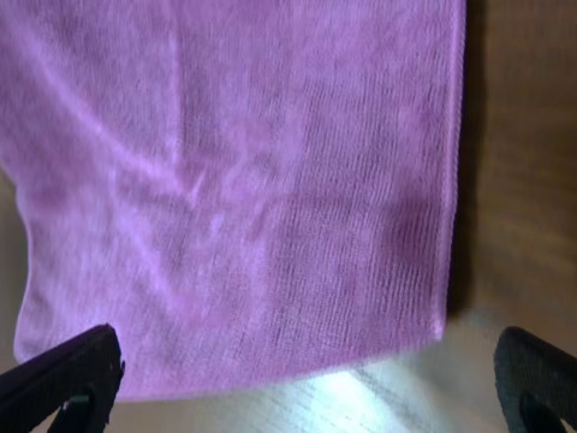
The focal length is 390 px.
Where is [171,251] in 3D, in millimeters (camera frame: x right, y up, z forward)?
(-64, -19, 215)

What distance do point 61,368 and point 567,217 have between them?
0.460 ft

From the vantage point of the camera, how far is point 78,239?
0.870 ft

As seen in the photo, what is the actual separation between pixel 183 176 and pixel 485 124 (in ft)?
0.49

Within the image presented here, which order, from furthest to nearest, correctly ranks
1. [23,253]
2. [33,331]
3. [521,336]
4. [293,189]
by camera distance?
[23,253], [33,331], [293,189], [521,336]

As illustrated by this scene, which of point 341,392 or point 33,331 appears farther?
point 33,331

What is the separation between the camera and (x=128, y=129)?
0.736 ft

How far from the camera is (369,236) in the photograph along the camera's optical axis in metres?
0.15

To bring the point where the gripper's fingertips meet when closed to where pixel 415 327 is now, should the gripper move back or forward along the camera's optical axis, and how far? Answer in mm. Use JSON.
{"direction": "forward", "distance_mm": 46}

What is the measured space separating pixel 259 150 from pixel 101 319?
0.15 metres

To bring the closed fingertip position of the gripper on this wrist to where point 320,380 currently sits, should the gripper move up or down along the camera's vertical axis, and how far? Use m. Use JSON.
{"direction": "down", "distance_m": 0.034}

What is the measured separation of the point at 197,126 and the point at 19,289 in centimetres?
23.6

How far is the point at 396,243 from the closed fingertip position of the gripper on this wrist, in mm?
68

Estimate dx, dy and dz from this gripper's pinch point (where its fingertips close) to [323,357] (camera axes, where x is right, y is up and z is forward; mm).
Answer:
(11, -24, 65)

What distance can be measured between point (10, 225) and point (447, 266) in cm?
36.6

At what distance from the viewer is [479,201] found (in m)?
0.13

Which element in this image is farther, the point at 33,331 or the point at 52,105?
the point at 33,331

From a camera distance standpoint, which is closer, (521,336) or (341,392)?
(521,336)

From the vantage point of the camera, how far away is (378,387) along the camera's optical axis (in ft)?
0.49

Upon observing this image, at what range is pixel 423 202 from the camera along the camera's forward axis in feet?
0.47

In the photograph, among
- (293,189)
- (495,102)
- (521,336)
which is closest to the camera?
(521,336)

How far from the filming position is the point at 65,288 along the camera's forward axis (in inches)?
10.81

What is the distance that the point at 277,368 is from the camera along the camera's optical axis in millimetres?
173

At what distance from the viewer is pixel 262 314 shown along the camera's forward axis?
0.18 meters

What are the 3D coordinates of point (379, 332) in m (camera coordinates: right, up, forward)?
(0.035, -0.044, 0.148)

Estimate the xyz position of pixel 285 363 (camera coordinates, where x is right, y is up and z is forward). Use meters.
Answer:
(-0.001, -0.064, 0.171)

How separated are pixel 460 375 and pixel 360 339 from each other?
3.8 centimetres
